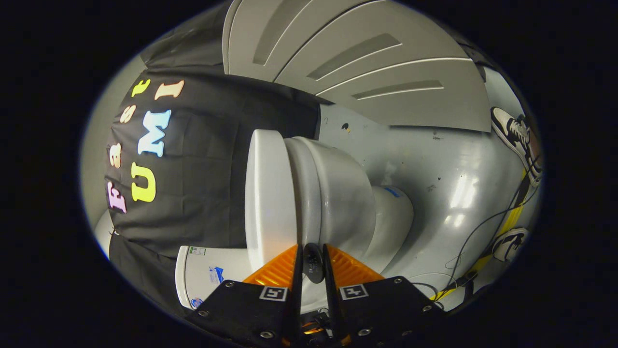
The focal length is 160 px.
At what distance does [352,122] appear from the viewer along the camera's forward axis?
609mm

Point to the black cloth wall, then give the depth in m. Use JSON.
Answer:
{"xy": [212, 159], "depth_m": 0.789}

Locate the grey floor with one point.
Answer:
[449, 159]

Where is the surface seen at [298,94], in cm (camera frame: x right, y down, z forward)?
(-9.1, -60.7, 83.2)

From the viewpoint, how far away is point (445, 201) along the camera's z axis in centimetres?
28.8

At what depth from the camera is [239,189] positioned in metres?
0.907

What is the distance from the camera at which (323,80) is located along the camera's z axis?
227mm

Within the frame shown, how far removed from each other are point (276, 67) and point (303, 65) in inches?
2.09

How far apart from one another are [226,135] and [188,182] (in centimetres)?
41.6

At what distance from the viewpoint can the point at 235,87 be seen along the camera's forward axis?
2.333 ft

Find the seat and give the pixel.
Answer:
[306, 188]

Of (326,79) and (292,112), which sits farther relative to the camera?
(292,112)

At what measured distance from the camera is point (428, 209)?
12.91 inches

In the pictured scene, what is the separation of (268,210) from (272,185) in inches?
0.98

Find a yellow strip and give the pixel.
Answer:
(506, 227)

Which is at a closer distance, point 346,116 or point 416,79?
point 416,79

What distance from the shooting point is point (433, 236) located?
0.940 ft

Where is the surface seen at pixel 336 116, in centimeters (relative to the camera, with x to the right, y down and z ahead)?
(11.4, -36.1, 71.2)

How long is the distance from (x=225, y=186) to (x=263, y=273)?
3.045 ft

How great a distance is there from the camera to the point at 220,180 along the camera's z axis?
843 millimetres

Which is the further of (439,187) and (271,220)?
(439,187)
